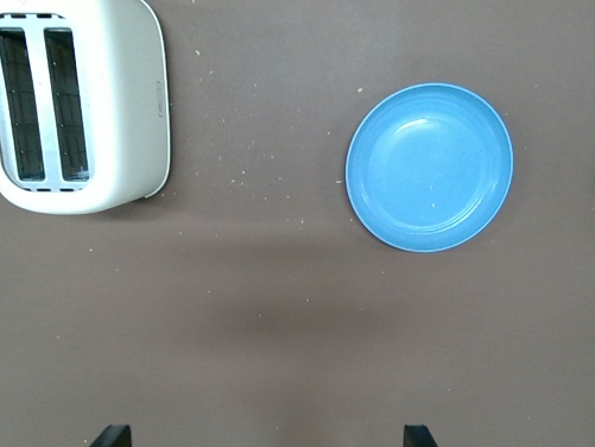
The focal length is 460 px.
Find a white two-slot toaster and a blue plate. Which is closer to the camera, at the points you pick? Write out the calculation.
White two-slot toaster: pixel (64, 87), depth ≈ 42.2 cm
Blue plate: pixel (430, 167), depth ≈ 56.0 cm
Depths: 42.2 < 56.0
Closer: white two-slot toaster
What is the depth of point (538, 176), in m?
0.567
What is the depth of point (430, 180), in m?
0.564
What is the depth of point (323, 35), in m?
0.530
